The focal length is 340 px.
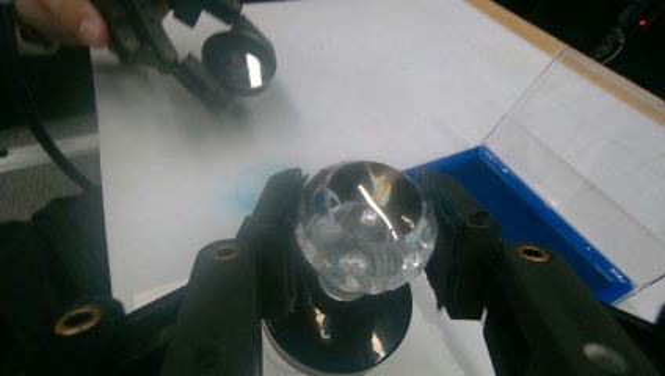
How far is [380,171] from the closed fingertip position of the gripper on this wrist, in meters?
0.025

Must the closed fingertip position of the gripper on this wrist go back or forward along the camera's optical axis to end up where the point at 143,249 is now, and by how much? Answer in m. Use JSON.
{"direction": "forward", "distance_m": 0.092}

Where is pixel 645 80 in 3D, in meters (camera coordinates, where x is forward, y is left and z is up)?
(1.545, -1.429, 0.489)

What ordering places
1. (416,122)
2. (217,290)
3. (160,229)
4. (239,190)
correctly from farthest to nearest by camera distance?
(416,122) > (239,190) > (160,229) > (217,290)

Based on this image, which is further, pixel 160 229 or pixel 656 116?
pixel 656 116

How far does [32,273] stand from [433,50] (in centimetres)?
42.9

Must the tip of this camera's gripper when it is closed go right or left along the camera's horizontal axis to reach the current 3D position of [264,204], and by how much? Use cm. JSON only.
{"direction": "left", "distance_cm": 2.6}

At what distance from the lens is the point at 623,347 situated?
4.8cm

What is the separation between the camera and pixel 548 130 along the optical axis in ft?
1.055

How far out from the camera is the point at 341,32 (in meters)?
0.407

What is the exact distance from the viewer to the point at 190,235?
21.4 cm

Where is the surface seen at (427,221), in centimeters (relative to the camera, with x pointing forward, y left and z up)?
(8.6, -2.4, -0.9)

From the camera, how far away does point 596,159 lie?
11.83 inches

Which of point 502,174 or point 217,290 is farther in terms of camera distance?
point 502,174

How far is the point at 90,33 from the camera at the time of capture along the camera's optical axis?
211 mm

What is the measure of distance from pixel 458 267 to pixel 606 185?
0.282m

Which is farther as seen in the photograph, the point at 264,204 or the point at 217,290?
the point at 264,204

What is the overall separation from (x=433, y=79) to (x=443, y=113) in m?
0.059

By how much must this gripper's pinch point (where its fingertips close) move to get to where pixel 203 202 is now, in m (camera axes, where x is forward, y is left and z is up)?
(0.119, 0.096, -0.004)

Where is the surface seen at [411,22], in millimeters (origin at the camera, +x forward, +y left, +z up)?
(444, -105, 216)

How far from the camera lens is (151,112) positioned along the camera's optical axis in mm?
285

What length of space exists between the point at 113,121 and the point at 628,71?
213.5 centimetres

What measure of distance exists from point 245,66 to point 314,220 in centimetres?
20.2

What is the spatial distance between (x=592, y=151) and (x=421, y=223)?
311mm

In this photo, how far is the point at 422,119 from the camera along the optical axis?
1.025 feet

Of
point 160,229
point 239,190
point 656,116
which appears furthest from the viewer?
point 656,116

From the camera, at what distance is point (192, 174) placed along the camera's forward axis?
246 millimetres
